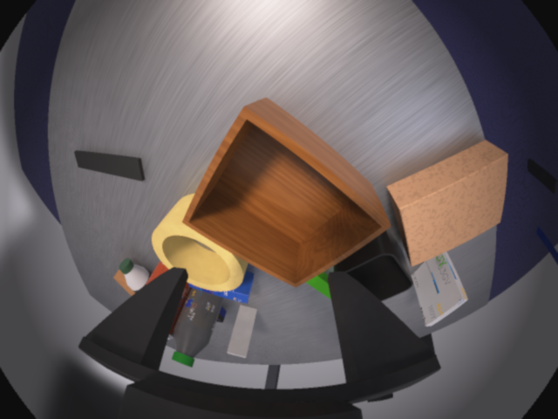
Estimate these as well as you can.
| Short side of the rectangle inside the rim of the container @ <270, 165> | 8.9 centimetres |
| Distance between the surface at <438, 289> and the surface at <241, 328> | 29.6 centimetres |
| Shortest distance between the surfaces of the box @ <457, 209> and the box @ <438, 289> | 3.2 centimetres |
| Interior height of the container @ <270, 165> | 4.9 centimetres |
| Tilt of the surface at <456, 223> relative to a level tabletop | 0 degrees |
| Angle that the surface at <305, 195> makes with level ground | 0 degrees |
